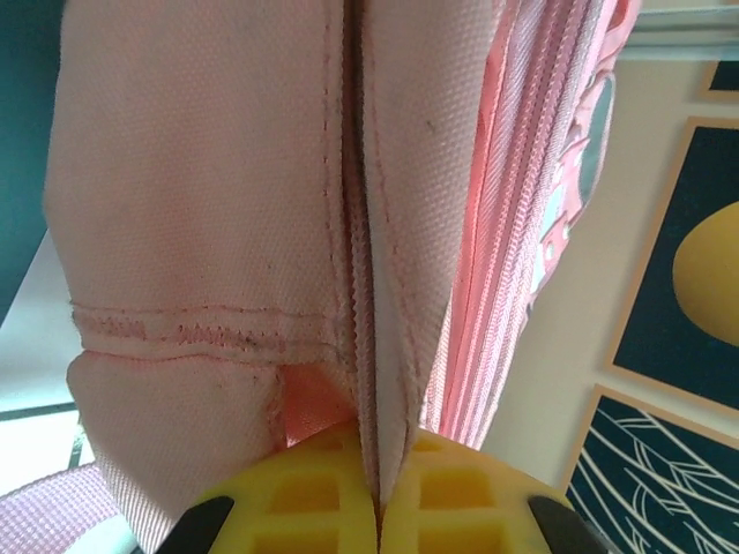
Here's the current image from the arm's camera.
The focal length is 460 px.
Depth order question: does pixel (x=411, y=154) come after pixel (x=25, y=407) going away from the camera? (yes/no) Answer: No.
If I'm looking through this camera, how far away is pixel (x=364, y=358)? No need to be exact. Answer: It's about 8cm away.
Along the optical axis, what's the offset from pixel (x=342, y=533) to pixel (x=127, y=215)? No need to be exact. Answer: It's 4cm farther away.
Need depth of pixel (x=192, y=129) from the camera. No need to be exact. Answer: 9cm or so.
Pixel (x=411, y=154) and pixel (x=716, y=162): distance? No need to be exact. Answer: Around 63cm.
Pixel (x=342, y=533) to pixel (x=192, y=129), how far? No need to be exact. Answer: 8cm or so.
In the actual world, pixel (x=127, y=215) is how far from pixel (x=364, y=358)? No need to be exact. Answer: Just about 6cm.
